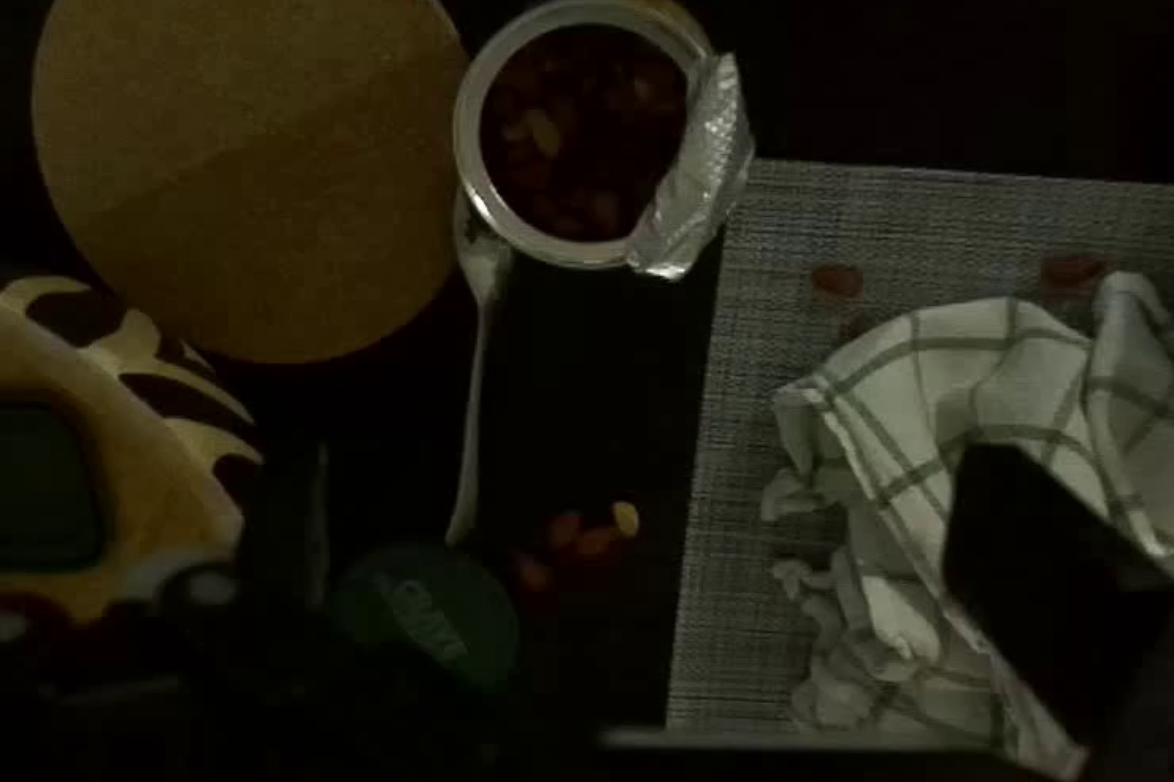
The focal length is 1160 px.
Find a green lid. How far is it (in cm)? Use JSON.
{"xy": [429, 611], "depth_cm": 51.8}
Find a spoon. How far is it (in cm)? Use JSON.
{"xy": [475, 400], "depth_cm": 46.8}
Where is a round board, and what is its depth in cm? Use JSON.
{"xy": [246, 122], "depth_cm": 44.3}
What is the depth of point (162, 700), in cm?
11.3
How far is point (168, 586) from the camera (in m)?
0.115
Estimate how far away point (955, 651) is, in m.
0.377
